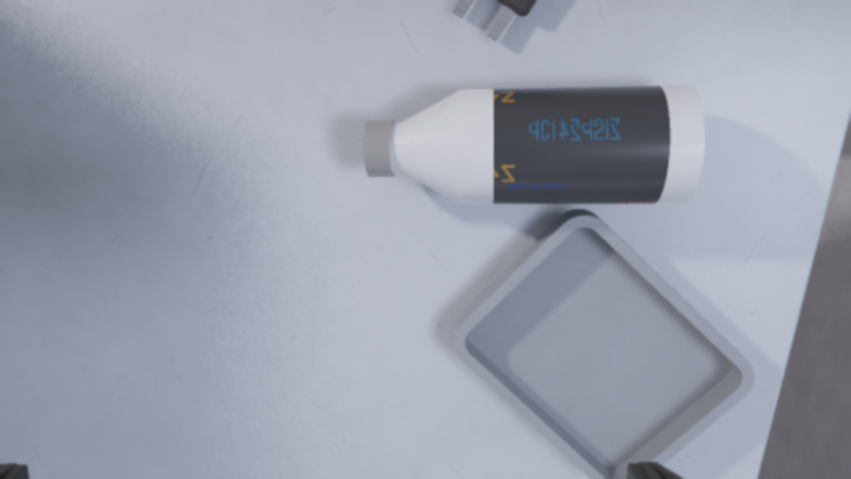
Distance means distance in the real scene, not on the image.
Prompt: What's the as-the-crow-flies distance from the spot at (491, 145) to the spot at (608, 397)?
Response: 173 mm

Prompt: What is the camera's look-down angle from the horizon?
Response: 77°

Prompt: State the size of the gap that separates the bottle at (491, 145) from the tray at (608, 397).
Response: 8 mm

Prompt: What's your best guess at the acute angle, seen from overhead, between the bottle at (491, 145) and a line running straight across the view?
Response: 1°

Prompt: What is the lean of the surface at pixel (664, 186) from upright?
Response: 52°

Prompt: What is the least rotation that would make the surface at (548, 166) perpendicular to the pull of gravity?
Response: 15°

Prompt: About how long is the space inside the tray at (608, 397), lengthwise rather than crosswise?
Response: 126 mm

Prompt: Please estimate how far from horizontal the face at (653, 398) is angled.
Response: 0°

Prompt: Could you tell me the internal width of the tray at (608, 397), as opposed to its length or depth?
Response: 97 mm

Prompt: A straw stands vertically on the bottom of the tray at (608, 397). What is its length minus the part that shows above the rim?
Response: 17 mm

